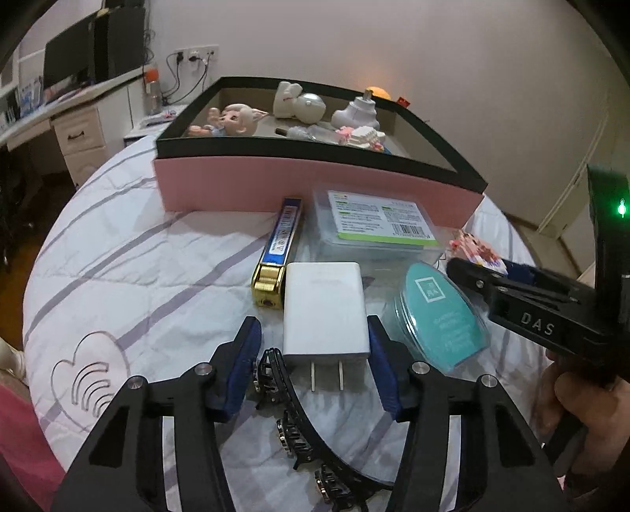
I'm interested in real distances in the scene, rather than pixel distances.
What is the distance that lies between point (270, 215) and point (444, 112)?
1561mm

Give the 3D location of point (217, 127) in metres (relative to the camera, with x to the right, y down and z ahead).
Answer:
(-0.082, -0.118, 0.184)

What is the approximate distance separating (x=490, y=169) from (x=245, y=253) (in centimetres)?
208.7

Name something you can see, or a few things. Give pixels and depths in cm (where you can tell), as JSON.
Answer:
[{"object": "blue-and-gold bar", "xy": [281, 252], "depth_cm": 13.3}, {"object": "black hair clip", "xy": [290, 417], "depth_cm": 8.7}, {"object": "teal oval case", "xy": [437, 314], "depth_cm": 11.3}, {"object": "white plug charger", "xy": [326, 311], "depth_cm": 10.9}, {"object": "green label", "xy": [375, 224], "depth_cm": 14.4}, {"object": "desk", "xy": [60, 115]}]

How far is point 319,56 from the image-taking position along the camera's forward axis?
0.900 meters

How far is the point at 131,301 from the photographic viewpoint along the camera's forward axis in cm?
11.0

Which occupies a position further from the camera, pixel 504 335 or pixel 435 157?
pixel 435 157

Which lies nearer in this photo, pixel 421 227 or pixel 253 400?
pixel 253 400

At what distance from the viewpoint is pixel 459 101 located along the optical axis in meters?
1.054

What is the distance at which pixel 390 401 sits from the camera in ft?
0.223

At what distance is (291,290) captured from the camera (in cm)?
11.6

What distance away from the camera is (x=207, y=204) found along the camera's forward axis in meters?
0.162

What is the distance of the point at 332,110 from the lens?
31.5 cm

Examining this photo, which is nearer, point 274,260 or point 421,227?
point 274,260

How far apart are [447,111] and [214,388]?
1683 mm

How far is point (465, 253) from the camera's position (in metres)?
0.154

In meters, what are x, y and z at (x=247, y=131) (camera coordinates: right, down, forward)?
(-0.059, -0.121, 0.202)

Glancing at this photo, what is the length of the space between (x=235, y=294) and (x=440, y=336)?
110mm
